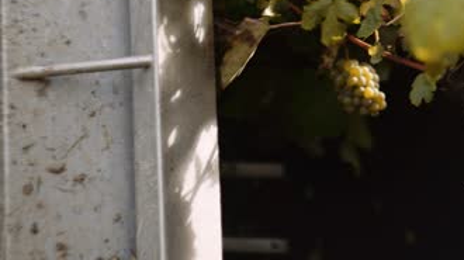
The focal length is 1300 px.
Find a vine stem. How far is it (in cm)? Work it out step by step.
Location: (388, 55)
Edges: (348, 38), (425, 69)
Apparent size = sqrt((425 - 348)^2 + (69 - 38)^2) = 83 px
Actual size ≈ 15.3 cm
Distance from the camera = focal length * actual size / apparent size = 1300 * 15.3 / 83 = 239.6 cm
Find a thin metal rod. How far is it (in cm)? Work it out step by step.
Location: (82, 68)
Edges: (13, 75), (152, 59)
Apparent size = sqrt((152 - 13)^2 + (75 - 59)^2) = 140 px
Actual size ≈ 23.6 cm
Distance from the camera = focal length * actual size / apparent size = 1300 * 23.6 / 140 = 219.1 cm
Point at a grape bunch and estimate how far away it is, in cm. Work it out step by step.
Location: (359, 87)
Edges: (338, 62), (378, 113)
Apparent size = sqrt((378 - 338)^2 + (113 - 62)^2) = 65 px
Actual size ≈ 11.9 cm
Distance from the camera = focal length * actual size / apparent size = 1300 * 11.9 / 65 = 238.0 cm
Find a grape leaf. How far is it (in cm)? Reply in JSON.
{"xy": [442, 13], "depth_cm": 132.4}
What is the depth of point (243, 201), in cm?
312.3
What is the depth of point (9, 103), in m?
2.184
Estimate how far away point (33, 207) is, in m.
2.209
